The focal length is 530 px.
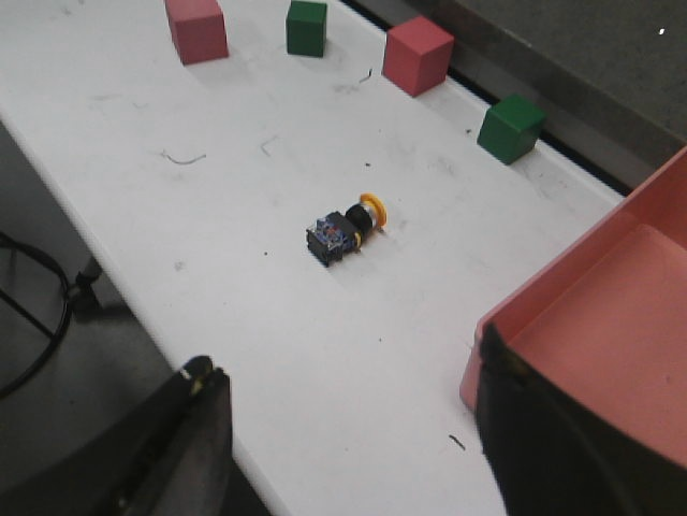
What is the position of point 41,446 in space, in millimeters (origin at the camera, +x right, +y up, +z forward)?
(-614, -413, 1096)

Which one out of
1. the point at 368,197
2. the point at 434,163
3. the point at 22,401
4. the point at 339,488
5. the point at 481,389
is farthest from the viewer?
the point at 22,401

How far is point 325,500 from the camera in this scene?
1.244 feet

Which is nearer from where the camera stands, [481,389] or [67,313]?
[481,389]

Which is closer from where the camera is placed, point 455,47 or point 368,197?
point 368,197

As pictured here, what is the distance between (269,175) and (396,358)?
0.802ft

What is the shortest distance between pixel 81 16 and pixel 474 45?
1.730 ft

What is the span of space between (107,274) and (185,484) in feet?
1.465

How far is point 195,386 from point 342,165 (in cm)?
51.0

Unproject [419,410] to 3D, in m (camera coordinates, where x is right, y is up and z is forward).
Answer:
(0.063, -0.131, 0.424)

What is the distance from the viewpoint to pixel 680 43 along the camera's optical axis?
1.986 feet

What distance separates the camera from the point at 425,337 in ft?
1.525

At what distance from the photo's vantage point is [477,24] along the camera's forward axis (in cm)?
62.3

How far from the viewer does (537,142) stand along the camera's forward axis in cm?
63.2

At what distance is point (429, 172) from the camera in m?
0.592

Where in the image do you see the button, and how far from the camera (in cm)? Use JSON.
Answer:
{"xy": [344, 229], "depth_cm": 49.7}

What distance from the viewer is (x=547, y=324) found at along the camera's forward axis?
472 millimetres

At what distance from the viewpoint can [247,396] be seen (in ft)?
1.383
